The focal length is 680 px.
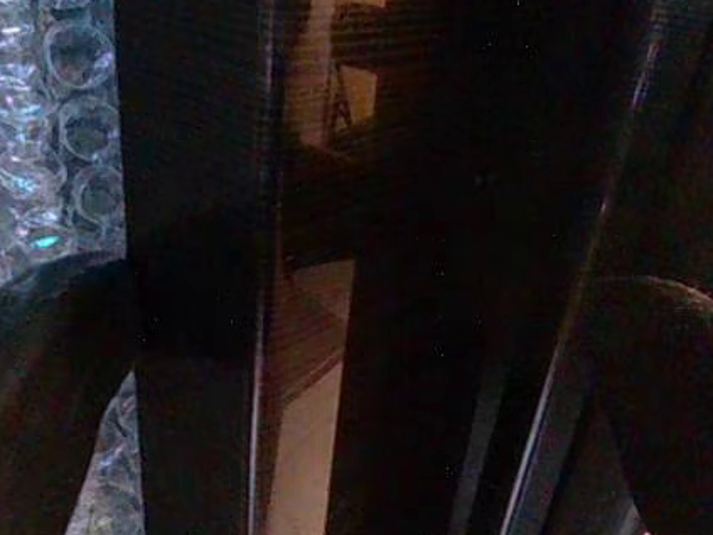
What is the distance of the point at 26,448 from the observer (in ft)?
0.205

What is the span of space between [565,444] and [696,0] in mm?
70

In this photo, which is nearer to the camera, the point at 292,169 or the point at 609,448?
the point at 292,169

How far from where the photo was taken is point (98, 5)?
0.082 m

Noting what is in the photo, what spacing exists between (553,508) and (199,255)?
0.259 ft

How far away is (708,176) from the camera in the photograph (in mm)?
97

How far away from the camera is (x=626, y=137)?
0.094 m

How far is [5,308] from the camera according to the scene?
0.226ft

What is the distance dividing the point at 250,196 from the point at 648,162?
0.184ft

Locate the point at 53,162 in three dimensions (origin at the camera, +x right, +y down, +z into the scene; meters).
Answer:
(-0.041, -0.014, 0.090)

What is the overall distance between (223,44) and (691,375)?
63 mm

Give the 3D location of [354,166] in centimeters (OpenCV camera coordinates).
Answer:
(0.0, -1.3, 8.7)

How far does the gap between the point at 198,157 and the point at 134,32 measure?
0.016 meters

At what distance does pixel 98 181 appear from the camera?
0.306 feet

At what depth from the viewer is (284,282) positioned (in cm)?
8.3

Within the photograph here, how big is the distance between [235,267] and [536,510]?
0.248 feet

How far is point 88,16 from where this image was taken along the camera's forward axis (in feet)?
0.269

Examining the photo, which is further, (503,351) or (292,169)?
(503,351)

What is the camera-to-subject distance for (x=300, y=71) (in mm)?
72

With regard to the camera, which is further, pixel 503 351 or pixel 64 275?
pixel 503 351

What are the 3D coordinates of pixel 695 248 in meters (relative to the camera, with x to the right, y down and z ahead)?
(0.048, -0.003, 0.100)
